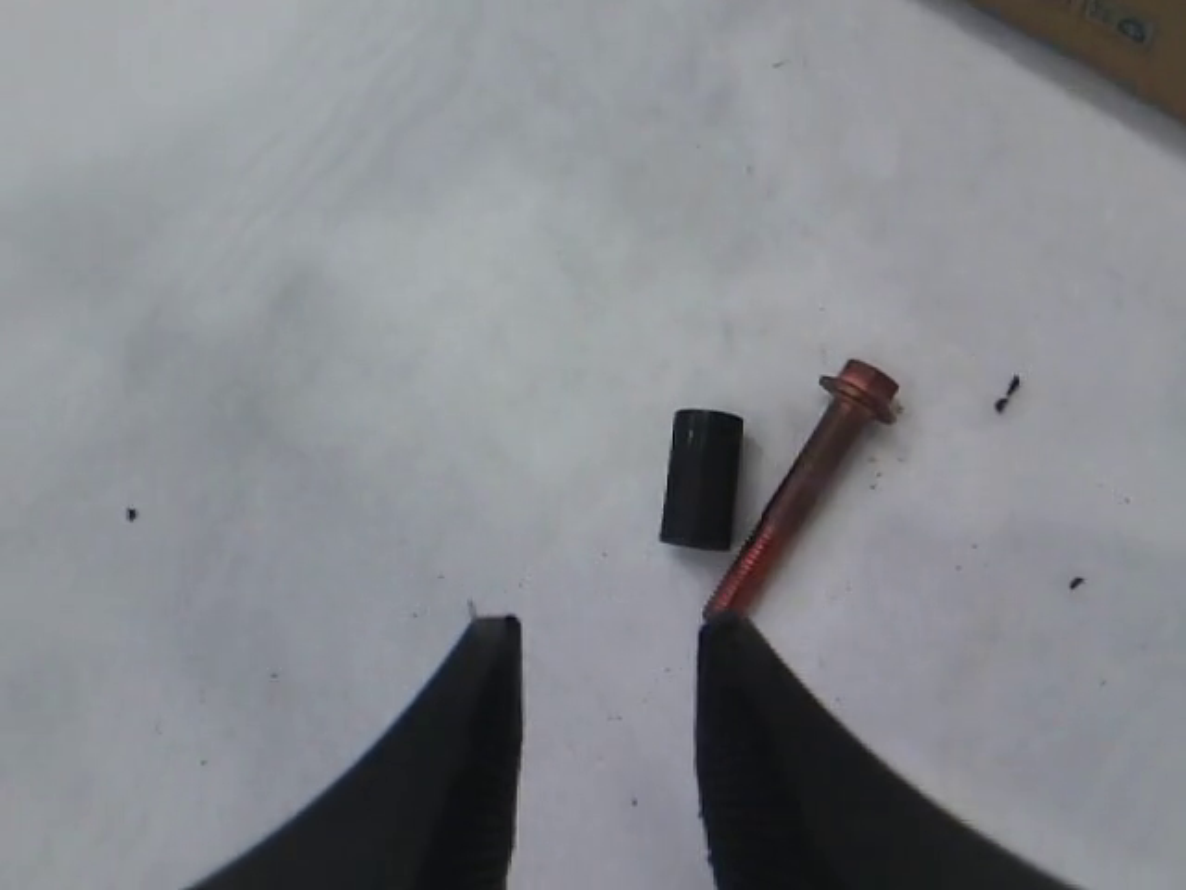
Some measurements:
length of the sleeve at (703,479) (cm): 3.4
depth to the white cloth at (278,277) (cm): 27.5
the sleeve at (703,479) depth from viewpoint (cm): 22.4
